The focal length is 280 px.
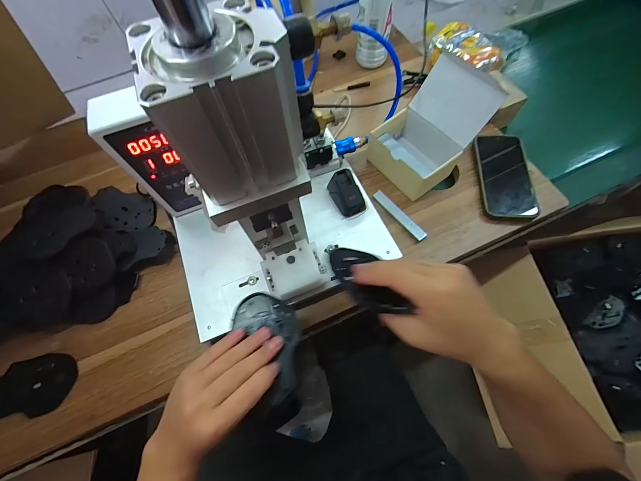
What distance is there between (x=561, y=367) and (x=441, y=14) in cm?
85.1

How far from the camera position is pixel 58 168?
21.43 inches

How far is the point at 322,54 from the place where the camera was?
25.45 inches

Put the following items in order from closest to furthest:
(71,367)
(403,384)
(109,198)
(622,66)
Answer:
(71,367) → (109,198) → (403,384) → (622,66)

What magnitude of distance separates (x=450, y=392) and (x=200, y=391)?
0.779 m

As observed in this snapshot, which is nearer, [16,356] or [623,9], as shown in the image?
[16,356]

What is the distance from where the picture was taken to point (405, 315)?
0.859 ft

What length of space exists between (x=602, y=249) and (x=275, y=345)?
28.27 inches

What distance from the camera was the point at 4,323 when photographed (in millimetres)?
399

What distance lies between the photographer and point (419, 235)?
17.22 inches

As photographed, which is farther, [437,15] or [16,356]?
[437,15]

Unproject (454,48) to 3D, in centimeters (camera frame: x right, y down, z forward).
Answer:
(26.9, -38.7, 57.2)

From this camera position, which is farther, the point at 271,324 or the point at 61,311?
the point at 61,311

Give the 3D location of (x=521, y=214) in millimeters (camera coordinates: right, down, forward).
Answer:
(306, -40, 433)

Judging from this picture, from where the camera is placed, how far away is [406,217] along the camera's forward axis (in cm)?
45.3

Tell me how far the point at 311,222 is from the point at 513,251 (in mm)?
464

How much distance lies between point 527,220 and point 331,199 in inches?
11.87

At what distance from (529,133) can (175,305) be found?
116.1 cm

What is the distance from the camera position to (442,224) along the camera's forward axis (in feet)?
1.469

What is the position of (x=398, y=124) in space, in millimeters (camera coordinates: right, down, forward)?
(134, -199, 487)

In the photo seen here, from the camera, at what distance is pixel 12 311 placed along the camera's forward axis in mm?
395

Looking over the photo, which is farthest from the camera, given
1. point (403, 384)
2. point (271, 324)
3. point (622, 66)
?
point (622, 66)

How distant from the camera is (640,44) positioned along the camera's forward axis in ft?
2.075
